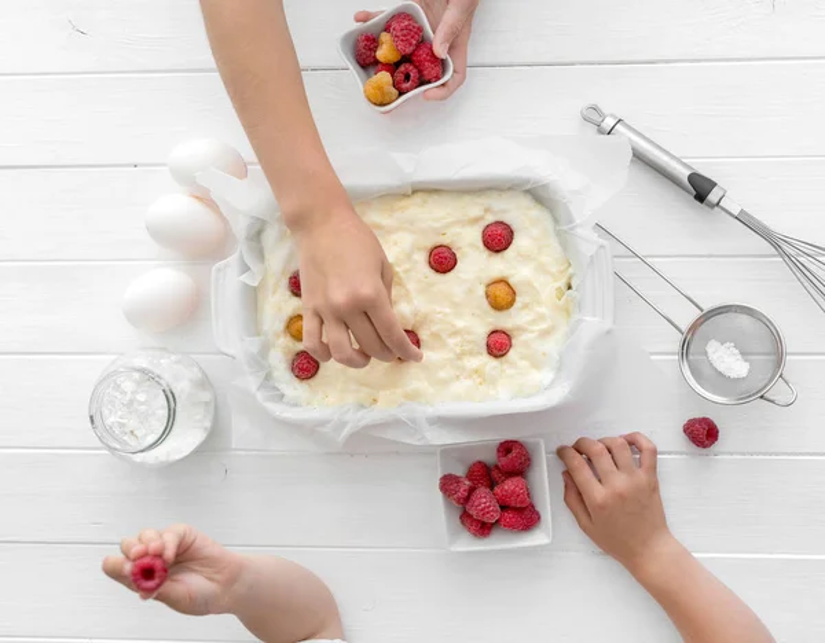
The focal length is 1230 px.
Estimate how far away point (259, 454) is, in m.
0.930
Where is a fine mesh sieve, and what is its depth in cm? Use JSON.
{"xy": [723, 331], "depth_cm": 90.4}
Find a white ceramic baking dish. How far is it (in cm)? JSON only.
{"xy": [245, 327], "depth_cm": 88.7}
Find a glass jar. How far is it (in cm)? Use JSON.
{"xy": [153, 407], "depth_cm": 88.2}
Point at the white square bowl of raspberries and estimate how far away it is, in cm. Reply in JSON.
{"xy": [495, 495], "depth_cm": 87.5}
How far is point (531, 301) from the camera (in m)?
0.883
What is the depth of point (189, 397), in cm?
90.6
